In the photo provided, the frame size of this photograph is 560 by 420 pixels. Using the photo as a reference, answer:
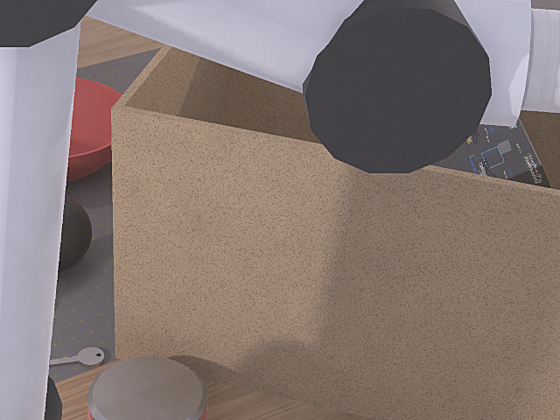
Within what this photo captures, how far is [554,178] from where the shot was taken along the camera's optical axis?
3.362 feet

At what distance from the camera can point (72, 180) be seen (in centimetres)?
110.7

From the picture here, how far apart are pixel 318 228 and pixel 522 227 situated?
0.448ft

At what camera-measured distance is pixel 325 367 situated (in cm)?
87.0

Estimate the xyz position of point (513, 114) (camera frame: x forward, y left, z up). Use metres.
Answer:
(0.589, -0.115, 0.047)

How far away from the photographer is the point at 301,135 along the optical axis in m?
1.069

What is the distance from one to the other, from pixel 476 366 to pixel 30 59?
0.445 metres

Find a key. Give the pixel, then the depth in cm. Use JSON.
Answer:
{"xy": [82, 359], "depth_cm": 91.2}

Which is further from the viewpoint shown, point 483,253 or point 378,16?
point 483,253

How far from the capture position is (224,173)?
802 mm

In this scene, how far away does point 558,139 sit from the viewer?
1.004m

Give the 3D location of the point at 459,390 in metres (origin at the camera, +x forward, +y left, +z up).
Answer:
(0.848, -0.128, -0.128)

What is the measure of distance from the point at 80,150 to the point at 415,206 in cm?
48.4

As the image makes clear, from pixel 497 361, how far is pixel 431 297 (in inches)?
2.63

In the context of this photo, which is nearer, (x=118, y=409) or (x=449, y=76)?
(x=449, y=76)

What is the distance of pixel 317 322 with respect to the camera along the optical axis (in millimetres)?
849

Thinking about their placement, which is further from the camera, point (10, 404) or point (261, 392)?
point (261, 392)

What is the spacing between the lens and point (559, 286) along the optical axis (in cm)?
77.9
